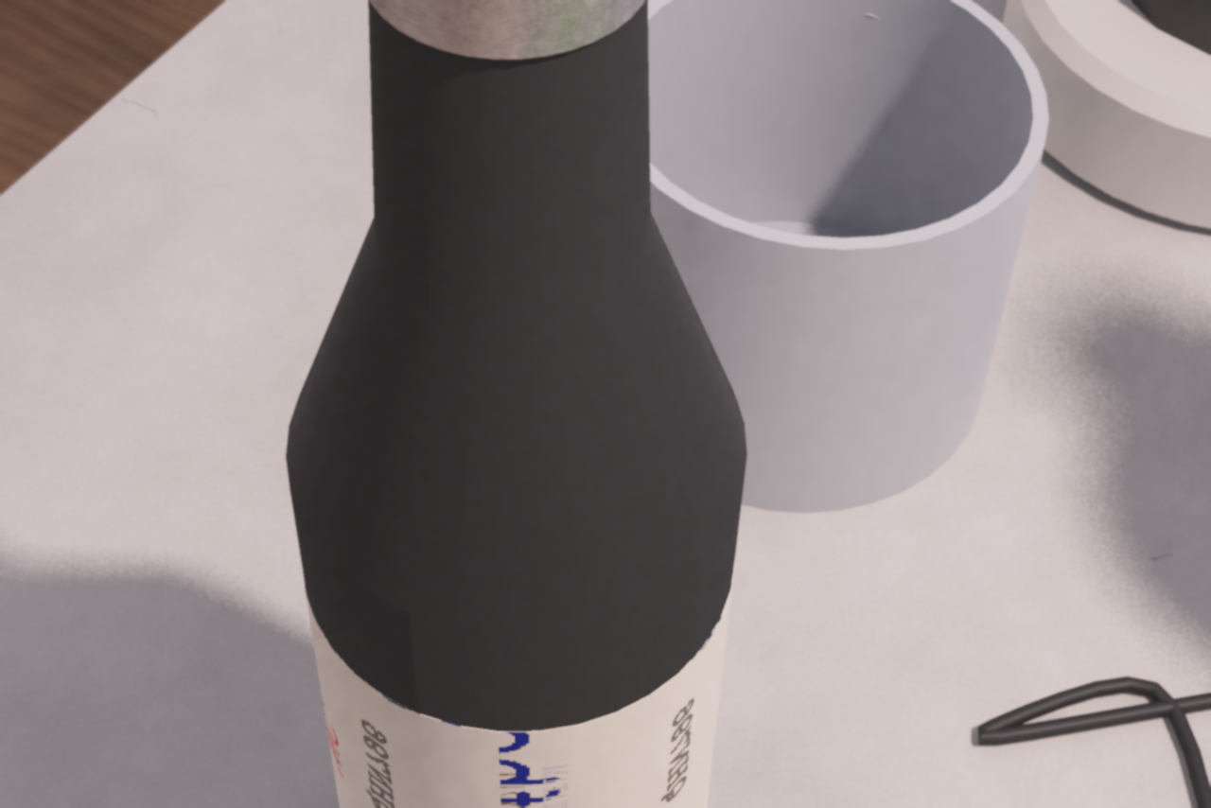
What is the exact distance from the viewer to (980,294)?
39.8cm

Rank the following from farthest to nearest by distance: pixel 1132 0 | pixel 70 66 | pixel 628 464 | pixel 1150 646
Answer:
1. pixel 70 66
2. pixel 1132 0
3. pixel 1150 646
4. pixel 628 464

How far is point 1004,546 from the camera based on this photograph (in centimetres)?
42.6

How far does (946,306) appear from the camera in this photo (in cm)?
39.1

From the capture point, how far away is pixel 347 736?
28.4 cm

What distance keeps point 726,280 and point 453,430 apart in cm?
16.0

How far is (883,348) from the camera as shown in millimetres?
393

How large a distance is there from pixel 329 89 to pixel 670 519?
0.298 metres

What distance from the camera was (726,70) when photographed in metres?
0.443

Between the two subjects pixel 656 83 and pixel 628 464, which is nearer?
pixel 628 464

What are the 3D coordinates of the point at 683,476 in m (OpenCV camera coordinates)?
(0.009, 0.009, 0.244)

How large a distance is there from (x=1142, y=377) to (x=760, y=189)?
9.8cm

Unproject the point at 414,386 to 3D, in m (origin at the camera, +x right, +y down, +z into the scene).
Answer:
(-0.022, -0.002, 0.230)

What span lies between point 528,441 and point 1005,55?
0.215m

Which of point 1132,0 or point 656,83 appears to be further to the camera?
point 1132,0

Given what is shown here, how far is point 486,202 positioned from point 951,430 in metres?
0.239

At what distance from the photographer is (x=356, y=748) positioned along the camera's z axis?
28.4 centimetres

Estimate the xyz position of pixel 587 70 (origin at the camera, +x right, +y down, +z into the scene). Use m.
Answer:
(-0.002, -0.033, 0.201)

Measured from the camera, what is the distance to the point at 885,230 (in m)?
0.474

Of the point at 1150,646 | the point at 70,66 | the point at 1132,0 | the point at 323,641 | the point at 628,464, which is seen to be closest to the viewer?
the point at 628,464

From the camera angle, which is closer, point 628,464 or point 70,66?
point 628,464

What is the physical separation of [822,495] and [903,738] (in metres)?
0.057

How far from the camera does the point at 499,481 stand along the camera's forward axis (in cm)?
23.3
